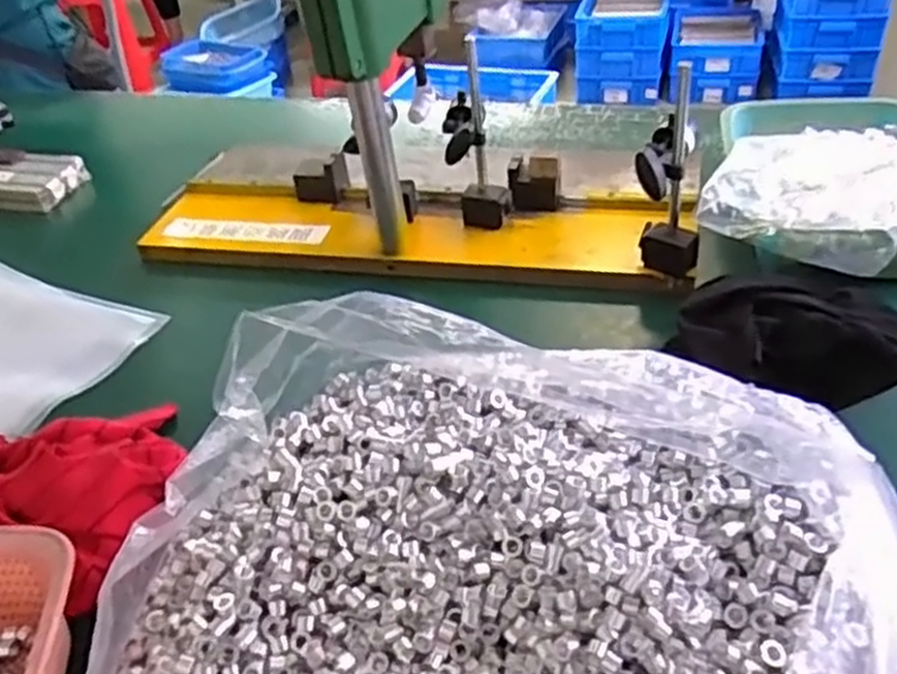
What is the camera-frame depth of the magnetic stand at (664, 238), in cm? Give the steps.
Edges: (679, 65), (678, 278)
Physical span parallel to the image plane ≈ 18.9 cm
Apparent span = sqrt((679 - 678)^2 + (278 - 65)^2) = 213 px
Focal length ≈ 820 px
Depth = focal length * physical span / apparent span = 820 * 18.9 / 213 = 72.8 cm
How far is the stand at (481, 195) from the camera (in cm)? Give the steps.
Edges: (464, 42), (504, 219)
Physical span parallel to the image plane ≈ 18.2 cm
Apparent span = sqrt((504 - 464)^2 + (219 - 42)^2) = 181 px
Depth = focal length * physical span / apparent span = 820 * 18.2 / 181 = 82.5 cm
